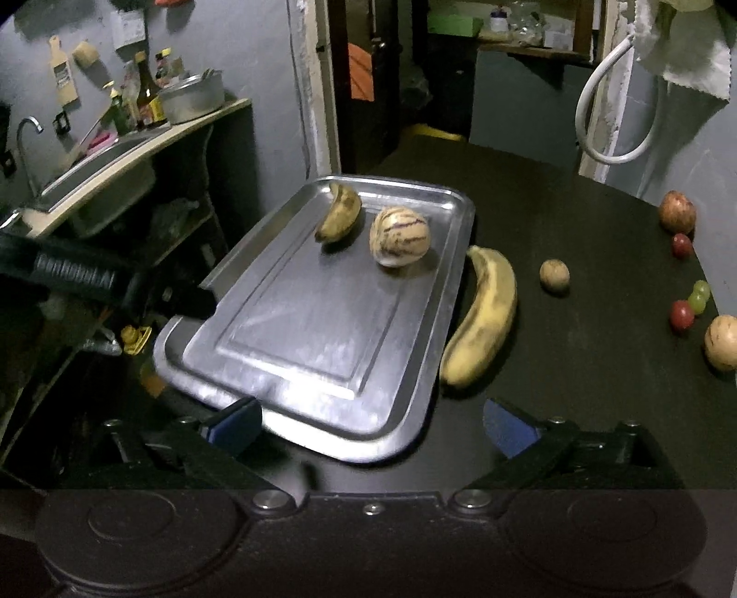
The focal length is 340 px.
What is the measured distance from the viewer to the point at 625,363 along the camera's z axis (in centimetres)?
22.1

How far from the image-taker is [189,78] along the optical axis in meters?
0.731

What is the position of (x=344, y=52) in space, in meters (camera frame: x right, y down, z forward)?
(-0.084, -0.754, 0.764)

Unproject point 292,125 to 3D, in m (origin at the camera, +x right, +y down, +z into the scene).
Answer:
(-0.236, -0.556, 0.869)

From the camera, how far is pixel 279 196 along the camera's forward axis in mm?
1092

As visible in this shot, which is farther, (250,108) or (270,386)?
(250,108)

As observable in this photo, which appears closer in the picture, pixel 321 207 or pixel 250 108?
pixel 321 207

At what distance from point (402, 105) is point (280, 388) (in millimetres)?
1647

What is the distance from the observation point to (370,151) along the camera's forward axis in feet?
5.148

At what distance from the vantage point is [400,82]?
1334 mm

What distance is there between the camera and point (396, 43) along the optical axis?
3.803ft

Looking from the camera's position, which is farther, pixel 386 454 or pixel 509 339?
pixel 509 339

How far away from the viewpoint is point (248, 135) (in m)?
0.943

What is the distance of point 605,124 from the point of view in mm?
540

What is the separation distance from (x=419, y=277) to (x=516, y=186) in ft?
0.753

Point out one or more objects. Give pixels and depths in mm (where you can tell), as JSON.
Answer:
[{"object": "tan round fruit", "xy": [721, 342]}, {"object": "metal tray", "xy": [323, 322], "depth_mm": 260}, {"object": "pale striped round fruit", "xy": [400, 236], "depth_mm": 261}, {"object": "larger banana", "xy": [486, 318], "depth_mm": 213}, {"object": "small brown round fruit", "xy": [554, 275], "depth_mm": 258}, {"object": "small browned banana", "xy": [340, 213], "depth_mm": 310}]

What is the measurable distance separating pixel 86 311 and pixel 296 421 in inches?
33.49

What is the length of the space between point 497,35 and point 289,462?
210.7cm
